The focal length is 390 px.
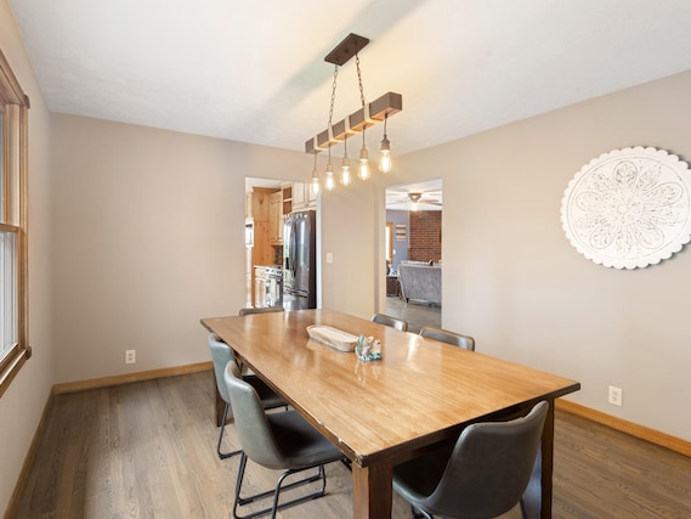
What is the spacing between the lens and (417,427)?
3.79 feet

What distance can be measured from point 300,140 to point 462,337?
9.08 feet

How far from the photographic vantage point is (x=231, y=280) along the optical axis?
4.10m

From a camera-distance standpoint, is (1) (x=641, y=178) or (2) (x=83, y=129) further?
(2) (x=83, y=129)

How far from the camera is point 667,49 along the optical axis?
2.09 metres

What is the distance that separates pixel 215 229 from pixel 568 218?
325 cm

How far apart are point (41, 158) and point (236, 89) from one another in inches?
59.4

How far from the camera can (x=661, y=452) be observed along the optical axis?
92.6 inches

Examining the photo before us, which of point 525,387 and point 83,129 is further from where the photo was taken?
point 83,129

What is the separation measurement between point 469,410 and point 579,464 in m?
1.53

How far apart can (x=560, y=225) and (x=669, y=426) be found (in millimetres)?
1522

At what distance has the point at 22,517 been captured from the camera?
73.9 inches

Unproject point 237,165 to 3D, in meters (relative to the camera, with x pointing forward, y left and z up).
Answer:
(4.10, 1.13, 0.98)

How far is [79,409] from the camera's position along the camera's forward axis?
308 cm

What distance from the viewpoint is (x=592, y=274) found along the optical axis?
2821mm

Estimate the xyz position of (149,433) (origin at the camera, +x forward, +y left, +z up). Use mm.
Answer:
(2669, 1320, -1177)

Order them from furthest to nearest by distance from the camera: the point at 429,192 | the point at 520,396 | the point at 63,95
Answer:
the point at 429,192 → the point at 63,95 → the point at 520,396

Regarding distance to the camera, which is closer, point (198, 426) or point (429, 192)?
point (198, 426)

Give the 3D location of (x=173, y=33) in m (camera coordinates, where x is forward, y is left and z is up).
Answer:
(2.07, 0.90, 1.19)

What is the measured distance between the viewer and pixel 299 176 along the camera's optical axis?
450 cm

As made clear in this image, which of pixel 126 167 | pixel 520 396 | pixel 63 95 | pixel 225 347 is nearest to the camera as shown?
pixel 520 396

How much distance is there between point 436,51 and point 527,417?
78.0 inches

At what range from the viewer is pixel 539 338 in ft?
10.5
